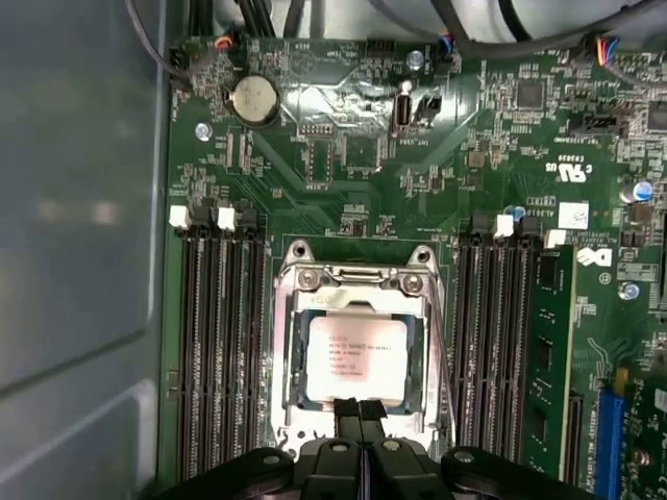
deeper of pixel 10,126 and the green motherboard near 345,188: green motherboard near 345,188
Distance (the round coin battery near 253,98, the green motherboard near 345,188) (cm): 5.7
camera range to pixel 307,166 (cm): 18.7
